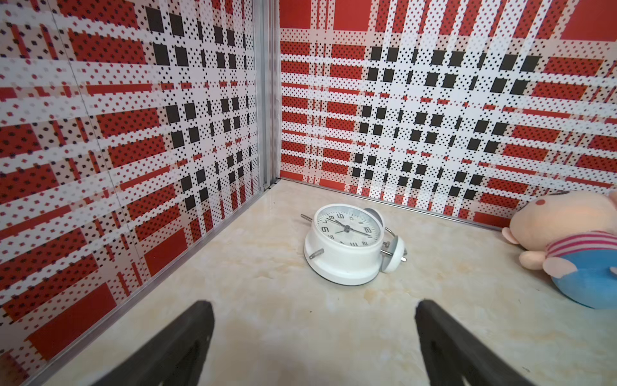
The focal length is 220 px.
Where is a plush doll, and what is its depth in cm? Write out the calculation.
Position in the image: (564, 227)
Edges: (559, 192), (559, 288)
Apparent span = 288 - 192 = 96 px
Real span ≈ 13.5 cm
Distance from the camera = focal length * real span / apparent span = 220 * 13.5 / 96 = 30.9 cm
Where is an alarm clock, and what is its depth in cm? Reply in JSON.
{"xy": [345, 255], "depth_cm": 26.5}
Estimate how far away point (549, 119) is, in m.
0.379
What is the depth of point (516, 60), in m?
0.359
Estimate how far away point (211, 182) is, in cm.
40.2
